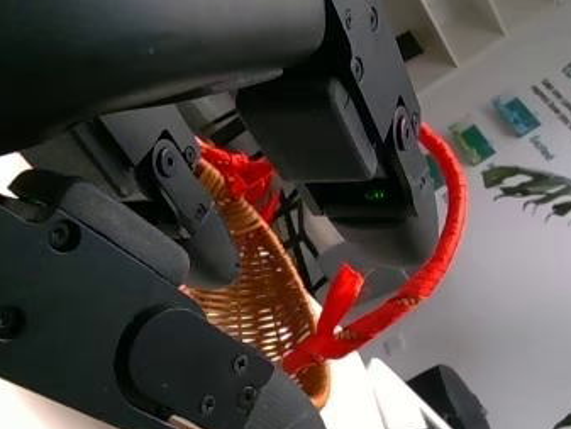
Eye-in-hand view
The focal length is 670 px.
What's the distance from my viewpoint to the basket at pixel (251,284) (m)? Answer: 0.48 m
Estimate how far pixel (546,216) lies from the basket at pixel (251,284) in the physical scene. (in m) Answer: 2.86 m
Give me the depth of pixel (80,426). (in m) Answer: 0.33 m
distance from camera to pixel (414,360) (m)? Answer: 3.03 m
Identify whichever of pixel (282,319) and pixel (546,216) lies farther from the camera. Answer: Pixel (546,216)
